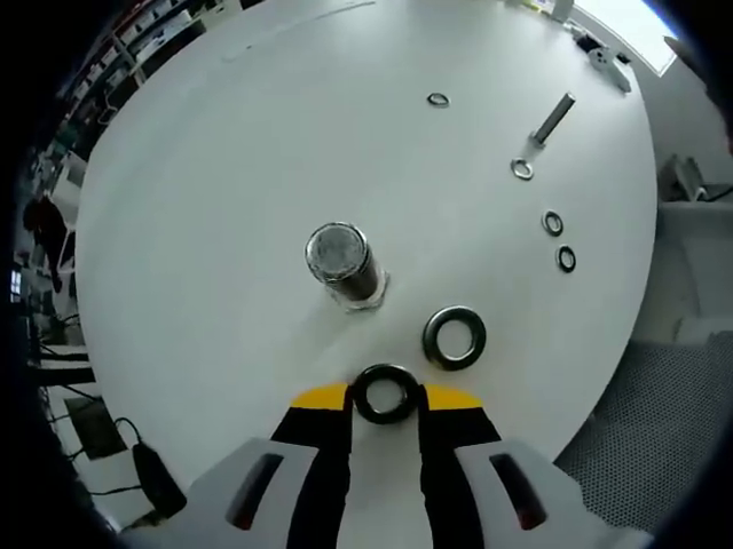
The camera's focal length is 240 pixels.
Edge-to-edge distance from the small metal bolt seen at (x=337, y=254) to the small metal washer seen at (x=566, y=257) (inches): 5
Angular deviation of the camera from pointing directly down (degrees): 11
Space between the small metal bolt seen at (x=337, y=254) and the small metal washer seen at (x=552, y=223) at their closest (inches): 5
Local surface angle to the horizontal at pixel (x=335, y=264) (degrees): 5
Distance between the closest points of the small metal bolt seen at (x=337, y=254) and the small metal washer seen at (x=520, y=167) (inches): 5
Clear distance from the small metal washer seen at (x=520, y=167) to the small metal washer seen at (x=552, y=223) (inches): 1
